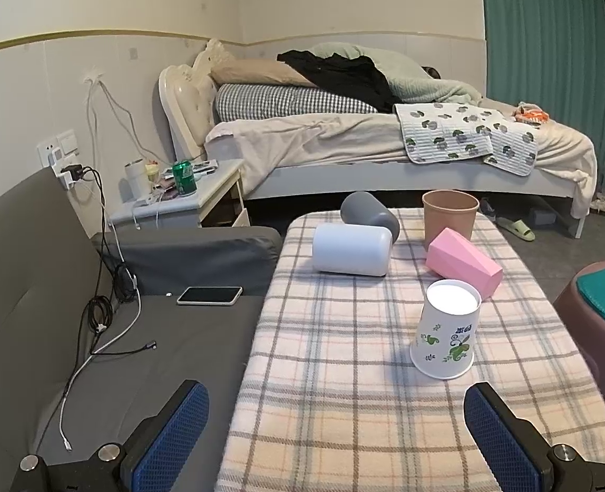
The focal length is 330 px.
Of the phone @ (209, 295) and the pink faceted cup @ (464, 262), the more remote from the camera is the phone.
